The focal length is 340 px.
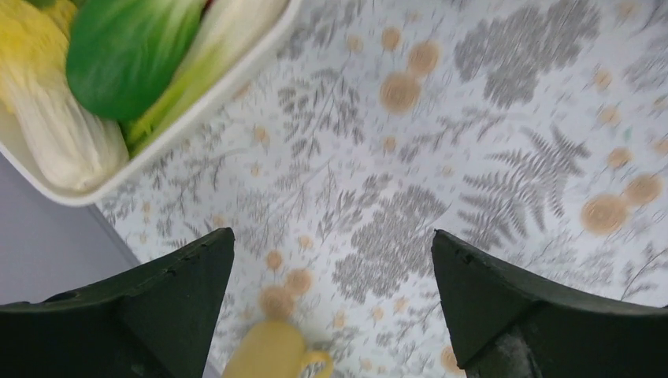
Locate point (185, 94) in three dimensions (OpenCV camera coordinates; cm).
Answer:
(-15.8, -10.4, 35.5)

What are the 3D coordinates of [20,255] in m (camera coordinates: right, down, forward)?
(-0.351, 0.070, 0.373)

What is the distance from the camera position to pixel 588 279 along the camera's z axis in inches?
13.69

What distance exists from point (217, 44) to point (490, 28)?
26.8 cm

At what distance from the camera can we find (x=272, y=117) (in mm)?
374

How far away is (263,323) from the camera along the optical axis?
409 millimetres

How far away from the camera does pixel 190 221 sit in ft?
1.347

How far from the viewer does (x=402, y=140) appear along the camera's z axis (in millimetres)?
355

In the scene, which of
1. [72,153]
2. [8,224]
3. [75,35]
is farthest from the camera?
[8,224]

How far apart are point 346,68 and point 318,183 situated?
0.126 meters

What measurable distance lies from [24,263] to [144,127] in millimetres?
202

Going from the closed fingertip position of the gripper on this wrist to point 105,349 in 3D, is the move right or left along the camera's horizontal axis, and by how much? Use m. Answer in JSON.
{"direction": "left", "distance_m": 0.044}

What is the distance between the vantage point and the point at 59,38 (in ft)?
1.051

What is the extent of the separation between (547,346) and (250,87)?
1.197ft

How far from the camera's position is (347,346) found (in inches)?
15.90

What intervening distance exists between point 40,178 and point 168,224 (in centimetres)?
13.2

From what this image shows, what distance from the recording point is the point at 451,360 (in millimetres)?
386

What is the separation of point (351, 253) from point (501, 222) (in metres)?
0.163

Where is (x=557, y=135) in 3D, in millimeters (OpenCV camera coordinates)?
(219, -56, 331)

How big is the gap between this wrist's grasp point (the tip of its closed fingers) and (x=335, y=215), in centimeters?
23.1

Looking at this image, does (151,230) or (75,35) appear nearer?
(75,35)

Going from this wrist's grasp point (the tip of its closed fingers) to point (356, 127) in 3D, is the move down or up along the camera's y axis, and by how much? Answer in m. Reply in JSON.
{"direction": "up", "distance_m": 0.088}

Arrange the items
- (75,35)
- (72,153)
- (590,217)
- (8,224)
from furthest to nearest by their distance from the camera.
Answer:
(8,224) > (590,217) > (72,153) > (75,35)

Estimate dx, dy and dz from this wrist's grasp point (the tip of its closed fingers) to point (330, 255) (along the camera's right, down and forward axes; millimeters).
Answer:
(-4, 53, 239)

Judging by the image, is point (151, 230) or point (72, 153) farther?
point (151, 230)

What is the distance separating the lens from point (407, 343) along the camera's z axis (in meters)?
0.391
